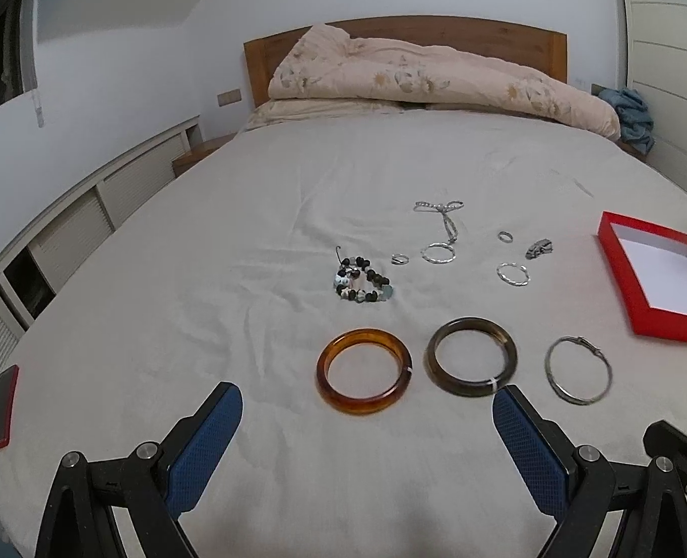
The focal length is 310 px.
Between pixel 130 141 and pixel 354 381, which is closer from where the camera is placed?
pixel 354 381

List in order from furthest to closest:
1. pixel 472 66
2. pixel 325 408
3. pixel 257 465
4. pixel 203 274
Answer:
pixel 472 66 > pixel 203 274 > pixel 325 408 > pixel 257 465

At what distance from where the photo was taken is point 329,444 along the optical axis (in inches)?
7.74

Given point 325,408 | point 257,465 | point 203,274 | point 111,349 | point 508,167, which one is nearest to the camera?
point 257,465

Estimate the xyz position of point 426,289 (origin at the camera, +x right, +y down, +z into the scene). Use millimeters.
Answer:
(84, 11, 305)

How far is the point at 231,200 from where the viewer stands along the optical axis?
0.595 metres

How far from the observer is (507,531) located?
0.123m

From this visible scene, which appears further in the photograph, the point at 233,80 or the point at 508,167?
the point at 233,80

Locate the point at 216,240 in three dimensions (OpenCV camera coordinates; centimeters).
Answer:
(-20.1, -6.2, 46.1)

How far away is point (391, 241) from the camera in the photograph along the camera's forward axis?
38.1 cm

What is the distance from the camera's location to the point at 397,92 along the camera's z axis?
1096 millimetres

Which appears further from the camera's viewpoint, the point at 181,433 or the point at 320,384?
the point at 320,384

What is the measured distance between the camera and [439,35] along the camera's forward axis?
118.4 cm

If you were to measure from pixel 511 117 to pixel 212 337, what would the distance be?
4.326ft

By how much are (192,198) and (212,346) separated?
521mm

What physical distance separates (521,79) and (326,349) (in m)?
1.402

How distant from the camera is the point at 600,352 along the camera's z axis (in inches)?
8.08

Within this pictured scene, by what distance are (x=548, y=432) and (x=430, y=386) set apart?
0.516 ft

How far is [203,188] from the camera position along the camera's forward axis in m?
0.713

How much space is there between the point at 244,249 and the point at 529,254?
377mm

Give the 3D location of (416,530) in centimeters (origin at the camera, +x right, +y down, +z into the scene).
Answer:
(4.2, 15.3, 13.9)

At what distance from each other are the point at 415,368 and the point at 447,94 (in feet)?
3.967

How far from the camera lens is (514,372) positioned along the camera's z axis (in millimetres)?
212
